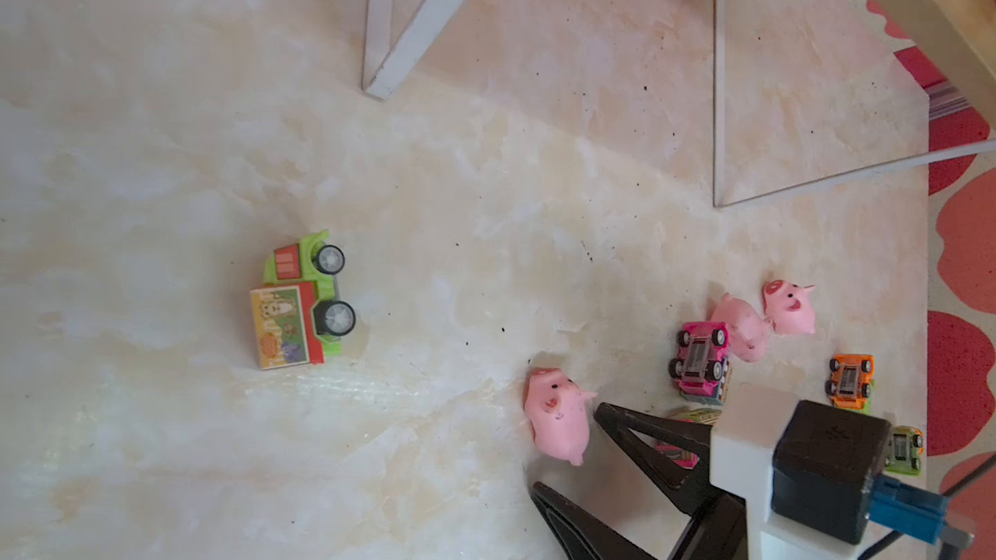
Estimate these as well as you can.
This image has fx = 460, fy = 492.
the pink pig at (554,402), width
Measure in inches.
I'd estimate 1.4 in.
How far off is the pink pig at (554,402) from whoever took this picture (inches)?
Around 9.9 in.
